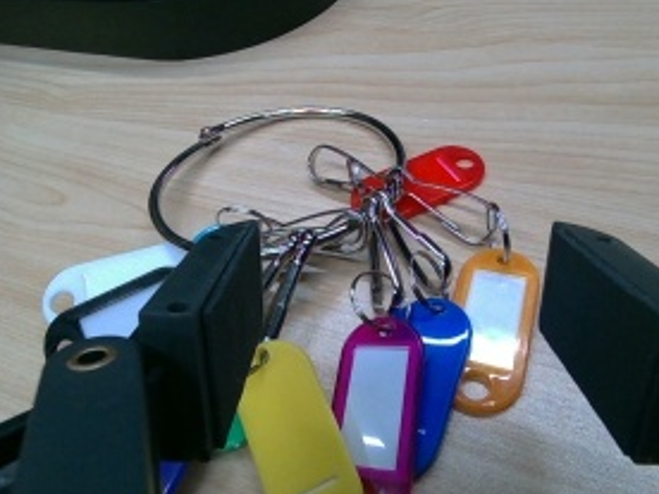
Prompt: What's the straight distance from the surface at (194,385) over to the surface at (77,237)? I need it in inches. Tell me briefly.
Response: The estimated distance from the surface at (77,237) to the surface at (194,385) is 5.5 in.

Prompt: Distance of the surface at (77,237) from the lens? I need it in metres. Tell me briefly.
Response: The camera sees the surface at (77,237) at a depth of 0.189 m.

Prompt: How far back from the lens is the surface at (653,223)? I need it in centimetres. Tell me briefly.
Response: The surface at (653,223) sits 14.8 cm from the camera.

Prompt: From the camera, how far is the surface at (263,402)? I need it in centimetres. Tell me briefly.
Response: The surface at (263,402) appears at a camera distance of 12.0 cm.

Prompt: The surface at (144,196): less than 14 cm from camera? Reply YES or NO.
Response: NO

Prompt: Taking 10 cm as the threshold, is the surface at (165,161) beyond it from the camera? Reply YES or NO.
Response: YES

